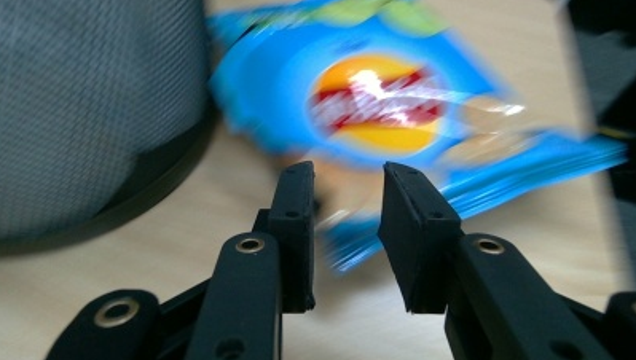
Query: Which is nearest the camera out of the spot at <552, 217> and the spot at <268, 320>?
Result: spot at <268, 320>
Query: Need the closer of the spot at <588, 80> and the spot at <160, 160> to the camera.
Result: spot at <160, 160>
Query: How distant is the spot at <574, 27> from the spot at <268, 320>? Report lengths in millimetres. Just the number.
Result: 2289
Query: Report the point-to-point distance between the spot at <552, 217> and the spot at <588, 80>. Report lengths in millimetres. Just the number.
Result: 1711
Query: From the camera, how far is the spot at <574, 27>? Report lengths in millimetres. Just the number.
Result: 1746
